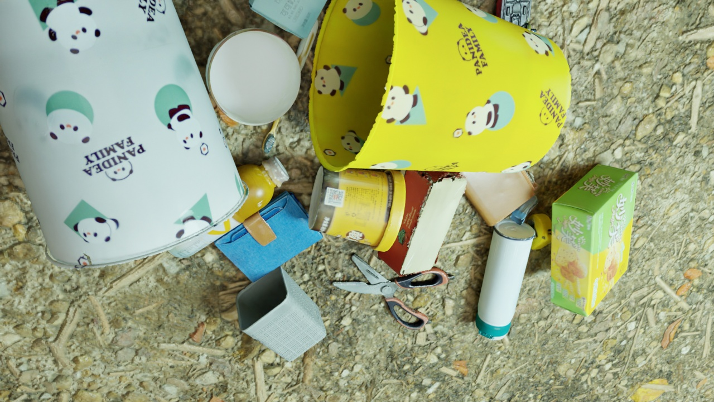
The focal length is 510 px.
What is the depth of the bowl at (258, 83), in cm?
62.8
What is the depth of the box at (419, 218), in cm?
77.3
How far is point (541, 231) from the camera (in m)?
0.86
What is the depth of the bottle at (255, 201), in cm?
69.8
